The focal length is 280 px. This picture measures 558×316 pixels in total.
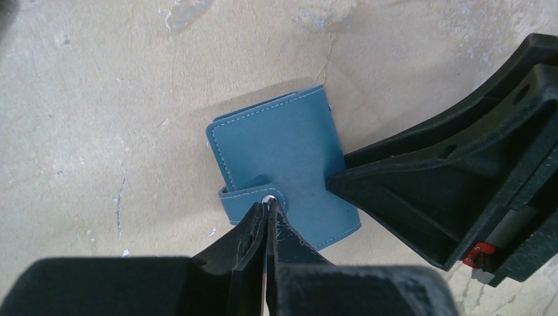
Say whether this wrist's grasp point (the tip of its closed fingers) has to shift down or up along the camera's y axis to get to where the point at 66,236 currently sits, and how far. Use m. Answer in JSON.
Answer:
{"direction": "down", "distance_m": 0.020}

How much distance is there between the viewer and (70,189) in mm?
162

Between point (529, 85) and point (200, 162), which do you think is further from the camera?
point (200, 162)

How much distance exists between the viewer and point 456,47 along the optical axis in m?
0.21

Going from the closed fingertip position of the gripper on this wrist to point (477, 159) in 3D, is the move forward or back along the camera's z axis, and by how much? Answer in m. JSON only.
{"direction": "back", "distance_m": 0.038}

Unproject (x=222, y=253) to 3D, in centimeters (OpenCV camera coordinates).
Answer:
(-1.7, 2.6, 7.9)

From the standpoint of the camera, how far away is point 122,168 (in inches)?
6.57

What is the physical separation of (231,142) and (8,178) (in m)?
0.12

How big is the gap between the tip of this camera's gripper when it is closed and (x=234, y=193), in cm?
2.8

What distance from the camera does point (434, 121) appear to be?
0.15m

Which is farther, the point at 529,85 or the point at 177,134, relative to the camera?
the point at 177,134

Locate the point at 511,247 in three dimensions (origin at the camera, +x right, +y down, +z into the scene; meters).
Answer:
(0.100, 0.038, 0.123)

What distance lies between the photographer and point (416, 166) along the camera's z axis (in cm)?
13.1

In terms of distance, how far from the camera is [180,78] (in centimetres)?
16.6

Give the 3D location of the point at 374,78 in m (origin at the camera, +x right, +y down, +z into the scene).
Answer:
(0.064, -0.058, 0.198)

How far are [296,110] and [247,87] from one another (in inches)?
1.36

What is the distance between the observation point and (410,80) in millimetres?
205

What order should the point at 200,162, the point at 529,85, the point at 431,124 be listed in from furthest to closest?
1. the point at 200,162
2. the point at 431,124
3. the point at 529,85

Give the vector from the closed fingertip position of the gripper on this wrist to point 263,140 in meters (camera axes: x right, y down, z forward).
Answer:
(-0.004, -0.037, 0.020)

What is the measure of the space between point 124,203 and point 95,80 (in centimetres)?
7.2

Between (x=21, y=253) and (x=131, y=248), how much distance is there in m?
0.06

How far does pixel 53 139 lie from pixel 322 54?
6.56 inches

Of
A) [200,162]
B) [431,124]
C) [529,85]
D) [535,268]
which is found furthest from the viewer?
[200,162]

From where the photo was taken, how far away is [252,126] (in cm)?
16.5

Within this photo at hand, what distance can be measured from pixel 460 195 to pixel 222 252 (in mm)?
113

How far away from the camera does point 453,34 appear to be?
20.8 cm

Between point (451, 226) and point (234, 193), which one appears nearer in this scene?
point (451, 226)
